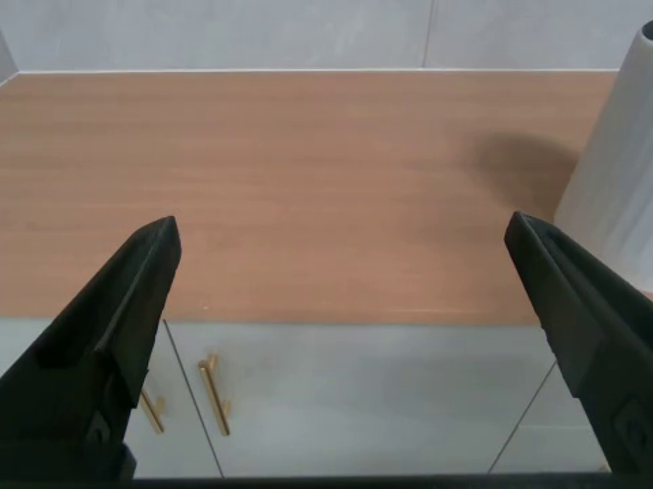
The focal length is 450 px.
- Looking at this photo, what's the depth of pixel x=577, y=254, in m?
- ~0.106 m
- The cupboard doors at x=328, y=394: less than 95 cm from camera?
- yes
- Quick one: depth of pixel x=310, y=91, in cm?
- ~73.9 cm
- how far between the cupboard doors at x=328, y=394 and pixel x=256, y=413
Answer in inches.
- ~3.9 in
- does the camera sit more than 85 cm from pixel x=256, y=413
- no
